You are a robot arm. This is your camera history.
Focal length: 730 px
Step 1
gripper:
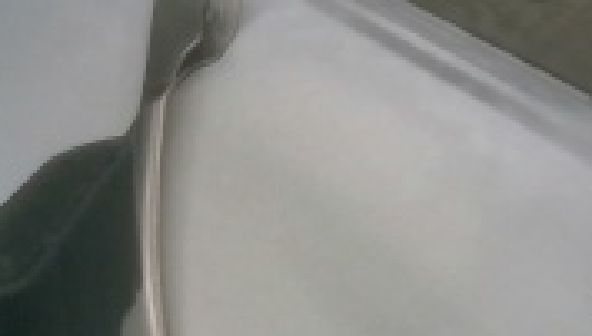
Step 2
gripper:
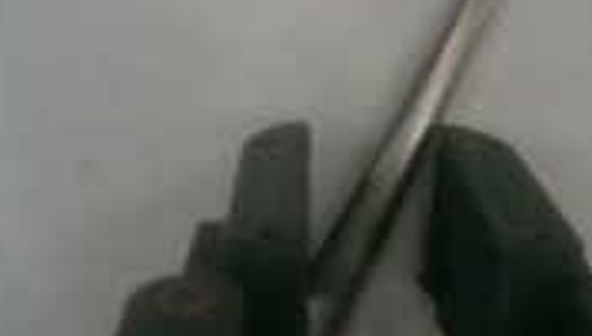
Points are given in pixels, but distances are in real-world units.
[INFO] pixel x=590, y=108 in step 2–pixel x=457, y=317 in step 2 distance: 4.5 cm
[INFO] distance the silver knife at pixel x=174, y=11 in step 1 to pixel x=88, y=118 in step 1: 5.5 cm
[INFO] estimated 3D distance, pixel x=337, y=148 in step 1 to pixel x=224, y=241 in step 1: 5.1 cm
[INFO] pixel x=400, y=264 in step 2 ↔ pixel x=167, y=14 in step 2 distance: 5.2 cm
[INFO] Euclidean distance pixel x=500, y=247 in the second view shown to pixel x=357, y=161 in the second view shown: 3.7 cm
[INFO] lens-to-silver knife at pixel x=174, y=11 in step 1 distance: 29.0 cm
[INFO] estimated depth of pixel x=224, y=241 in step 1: 23.0 cm
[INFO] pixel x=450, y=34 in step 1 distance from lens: 27.8 cm
